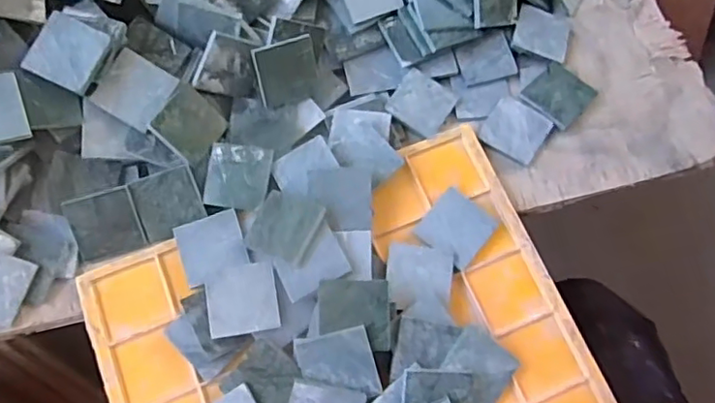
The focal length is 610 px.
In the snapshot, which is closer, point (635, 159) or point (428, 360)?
point (428, 360)

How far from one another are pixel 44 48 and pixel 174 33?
0.316 feet

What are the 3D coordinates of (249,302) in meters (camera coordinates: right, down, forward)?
(-0.078, 0.073, 0.439)

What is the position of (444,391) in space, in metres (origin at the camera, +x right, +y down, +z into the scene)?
(0.059, 0.130, 0.416)

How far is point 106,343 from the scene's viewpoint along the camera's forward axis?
0.452m

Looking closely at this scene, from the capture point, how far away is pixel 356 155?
0.481 meters

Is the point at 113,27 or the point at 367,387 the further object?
the point at 113,27

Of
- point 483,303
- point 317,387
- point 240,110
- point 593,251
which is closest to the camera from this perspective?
point 317,387

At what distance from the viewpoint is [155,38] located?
485mm

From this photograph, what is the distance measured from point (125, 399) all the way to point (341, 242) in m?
0.194

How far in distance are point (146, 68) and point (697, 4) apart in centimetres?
97.5

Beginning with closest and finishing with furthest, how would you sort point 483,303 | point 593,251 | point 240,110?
point 483,303
point 240,110
point 593,251

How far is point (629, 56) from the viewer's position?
544 millimetres

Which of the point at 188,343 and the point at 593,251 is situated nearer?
the point at 188,343

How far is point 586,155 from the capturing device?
1.653 ft

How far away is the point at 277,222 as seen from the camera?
0.456 m

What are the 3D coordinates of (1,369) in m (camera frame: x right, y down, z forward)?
(-0.366, 0.173, 0.625)

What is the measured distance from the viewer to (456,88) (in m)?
0.534

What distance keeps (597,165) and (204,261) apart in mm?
324

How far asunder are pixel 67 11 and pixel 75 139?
3.83 inches

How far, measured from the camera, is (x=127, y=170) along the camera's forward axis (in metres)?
0.491

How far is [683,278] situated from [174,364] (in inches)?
33.04

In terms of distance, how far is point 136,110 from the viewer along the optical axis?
0.470 metres
